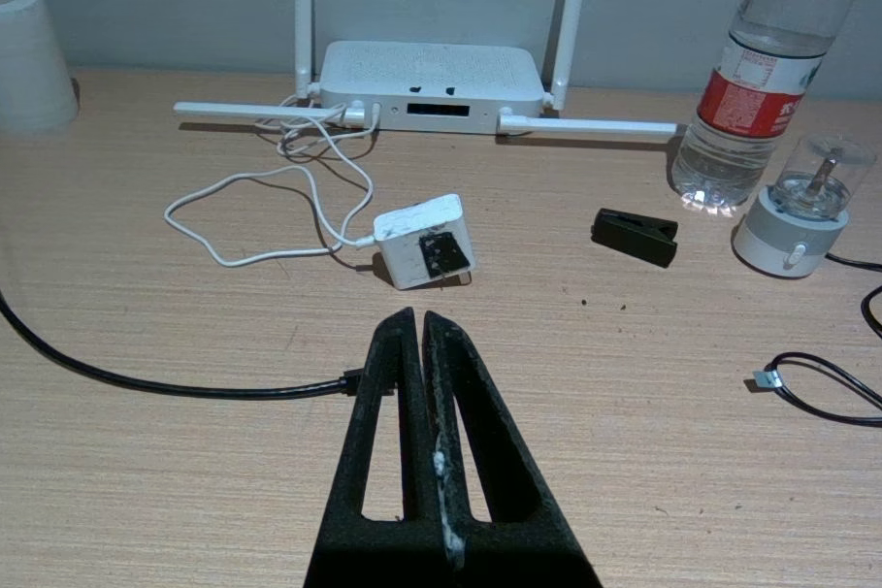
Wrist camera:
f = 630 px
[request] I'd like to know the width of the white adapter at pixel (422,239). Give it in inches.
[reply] about 2.3 in
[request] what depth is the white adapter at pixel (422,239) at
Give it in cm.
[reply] about 42.4 cm
